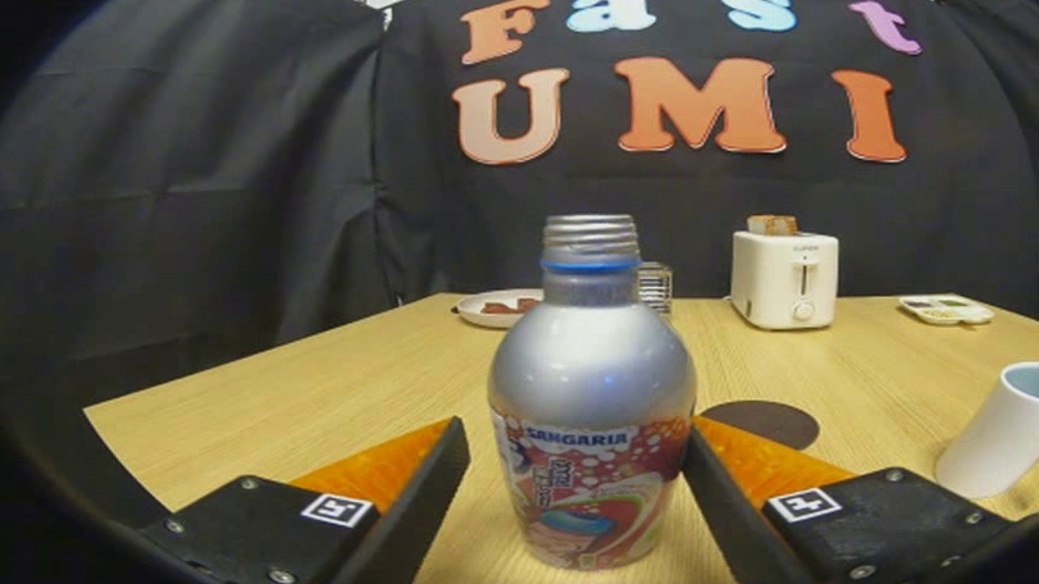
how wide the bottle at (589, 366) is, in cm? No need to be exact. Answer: 6 centimeters
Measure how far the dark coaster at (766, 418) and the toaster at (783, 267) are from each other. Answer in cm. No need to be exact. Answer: 27 centimeters
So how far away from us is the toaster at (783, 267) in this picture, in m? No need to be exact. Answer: 0.46 meters
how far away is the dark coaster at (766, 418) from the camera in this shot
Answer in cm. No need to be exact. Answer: 26 centimeters
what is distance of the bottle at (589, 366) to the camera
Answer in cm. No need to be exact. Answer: 11 centimeters
